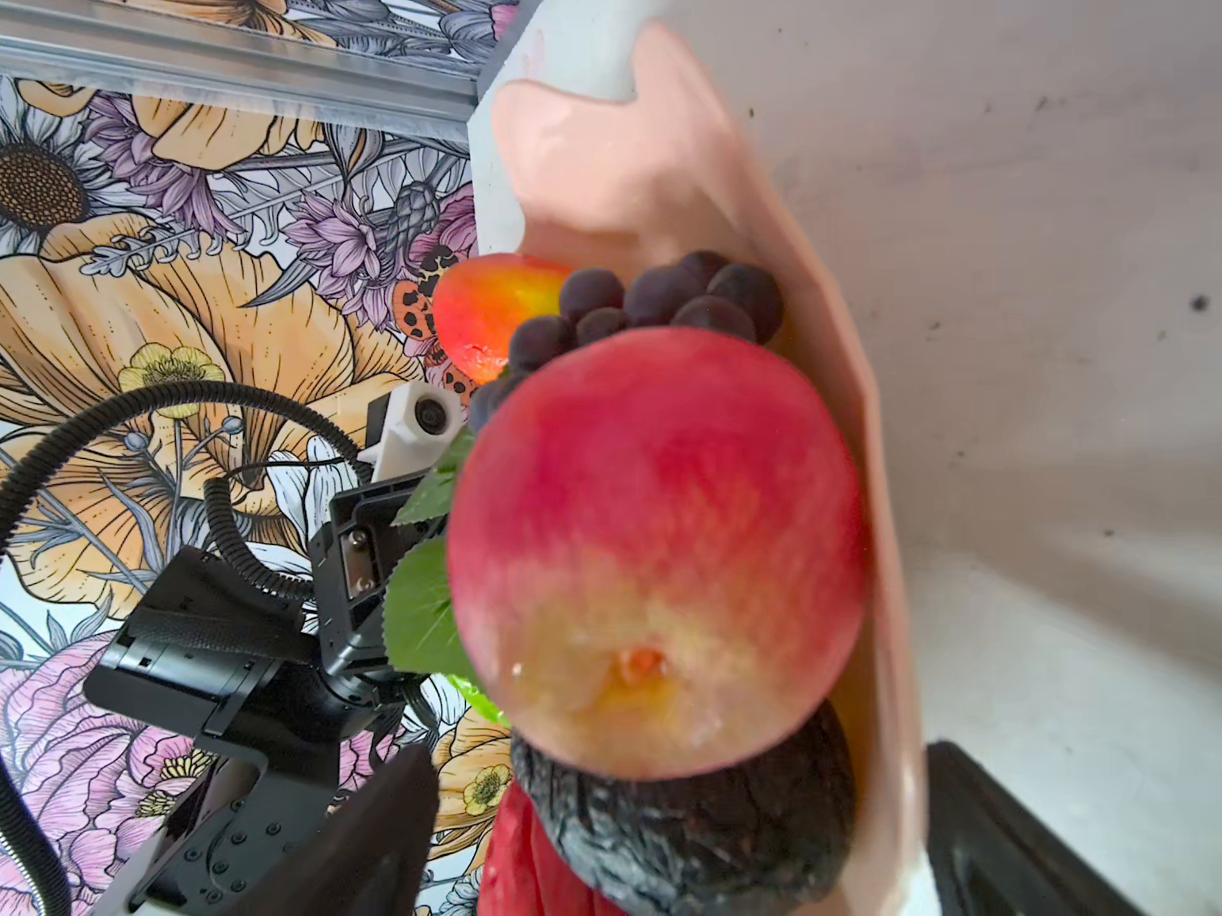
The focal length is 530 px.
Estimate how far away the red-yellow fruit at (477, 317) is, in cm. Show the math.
Physical size ≈ 4.3 cm
Edge pixels: (447, 351), (532, 257)
Size in pixels = √((532 − 447)² + (351 − 257)²) = 127 px
Depth = focal length × physical size ÷ size in pixels = 530 × 4.3 ÷ 127 = 17.9 cm
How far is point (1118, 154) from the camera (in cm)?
8.7
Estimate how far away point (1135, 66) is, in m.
0.084
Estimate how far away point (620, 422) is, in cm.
7.4
